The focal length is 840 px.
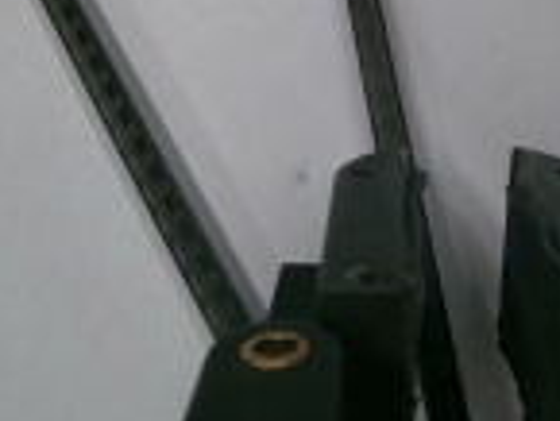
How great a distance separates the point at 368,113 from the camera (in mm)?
121

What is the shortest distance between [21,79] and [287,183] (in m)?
0.044

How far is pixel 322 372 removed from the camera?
66mm

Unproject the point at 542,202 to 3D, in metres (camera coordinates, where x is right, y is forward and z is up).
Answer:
(0.026, 0.081, 0.001)

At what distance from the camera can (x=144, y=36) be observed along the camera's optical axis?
0.129 metres

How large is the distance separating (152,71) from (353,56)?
0.099 feet

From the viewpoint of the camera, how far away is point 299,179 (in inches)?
4.74

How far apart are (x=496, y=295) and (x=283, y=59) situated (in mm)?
50

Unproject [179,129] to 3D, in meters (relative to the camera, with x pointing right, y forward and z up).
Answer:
(-0.014, 0.125, 0.012)

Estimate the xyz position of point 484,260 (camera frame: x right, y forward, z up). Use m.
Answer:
(0.024, 0.098, -0.006)

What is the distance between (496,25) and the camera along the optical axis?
121 mm

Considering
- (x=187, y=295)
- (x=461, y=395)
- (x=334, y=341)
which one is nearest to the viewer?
(x=334, y=341)

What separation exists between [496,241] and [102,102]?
0.061m

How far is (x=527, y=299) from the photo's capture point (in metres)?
0.080

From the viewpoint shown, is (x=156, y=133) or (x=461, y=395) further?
(x=156, y=133)

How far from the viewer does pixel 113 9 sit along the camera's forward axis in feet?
0.429

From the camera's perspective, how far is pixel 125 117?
0.411 ft

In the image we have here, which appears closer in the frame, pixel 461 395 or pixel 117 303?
pixel 461 395

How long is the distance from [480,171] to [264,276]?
3.4cm

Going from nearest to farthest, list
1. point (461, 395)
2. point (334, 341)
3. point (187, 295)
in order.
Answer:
1. point (334, 341)
2. point (461, 395)
3. point (187, 295)

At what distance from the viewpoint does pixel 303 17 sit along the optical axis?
126mm

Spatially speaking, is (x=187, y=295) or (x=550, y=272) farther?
(x=187, y=295)
